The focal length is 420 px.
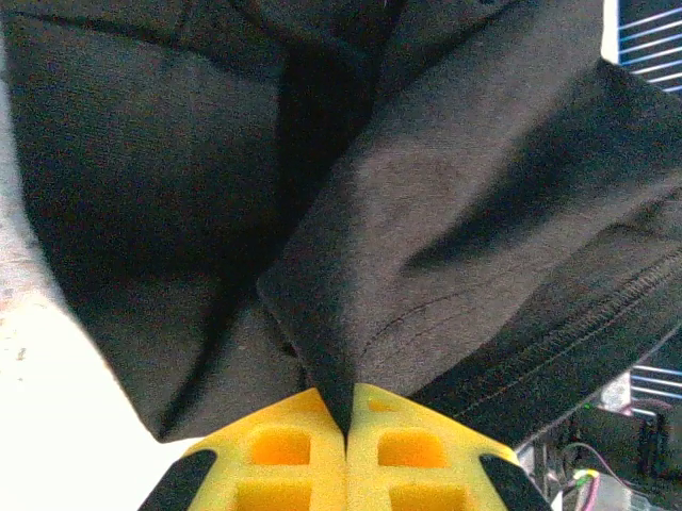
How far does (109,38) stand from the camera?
0.12m

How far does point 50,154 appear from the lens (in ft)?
0.36

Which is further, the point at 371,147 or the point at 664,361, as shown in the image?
the point at 664,361

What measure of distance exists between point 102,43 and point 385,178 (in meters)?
0.09

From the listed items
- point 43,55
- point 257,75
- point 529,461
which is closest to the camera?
point 43,55

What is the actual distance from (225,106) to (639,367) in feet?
2.51

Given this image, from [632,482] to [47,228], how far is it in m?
0.49

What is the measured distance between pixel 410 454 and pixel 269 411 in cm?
2.6

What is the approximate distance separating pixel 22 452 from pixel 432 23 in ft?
0.58

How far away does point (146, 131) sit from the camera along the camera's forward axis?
0.402ft

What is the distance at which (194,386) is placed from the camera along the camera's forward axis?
13.7 cm

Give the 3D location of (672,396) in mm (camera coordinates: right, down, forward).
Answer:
(507, 216, 627)

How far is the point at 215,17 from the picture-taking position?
0.14 m

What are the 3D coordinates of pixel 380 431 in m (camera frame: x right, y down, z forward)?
(0.007, 0.030, 0.069)

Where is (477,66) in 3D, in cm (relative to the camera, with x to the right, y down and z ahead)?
(4.4, -6.1, 13.3)

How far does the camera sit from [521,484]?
0.06m

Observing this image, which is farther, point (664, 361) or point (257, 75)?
point (664, 361)

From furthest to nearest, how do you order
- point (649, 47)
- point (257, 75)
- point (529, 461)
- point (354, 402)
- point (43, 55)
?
1. point (649, 47)
2. point (529, 461)
3. point (257, 75)
4. point (43, 55)
5. point (354, 402)

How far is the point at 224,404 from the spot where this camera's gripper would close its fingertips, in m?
0.07

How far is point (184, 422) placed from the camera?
0.14 metres

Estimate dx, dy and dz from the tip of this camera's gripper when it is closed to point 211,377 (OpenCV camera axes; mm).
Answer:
(-44, 7, 45)

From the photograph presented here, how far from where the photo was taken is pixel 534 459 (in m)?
0.37

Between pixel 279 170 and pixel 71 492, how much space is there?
11.9 centimetres

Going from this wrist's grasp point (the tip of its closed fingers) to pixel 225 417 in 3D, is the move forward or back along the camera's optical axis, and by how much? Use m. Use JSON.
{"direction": "forward", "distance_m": 0.051}

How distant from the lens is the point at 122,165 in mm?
119

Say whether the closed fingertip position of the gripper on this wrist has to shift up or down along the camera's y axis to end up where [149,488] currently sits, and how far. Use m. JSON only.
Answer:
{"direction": "down", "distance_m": 0.042}
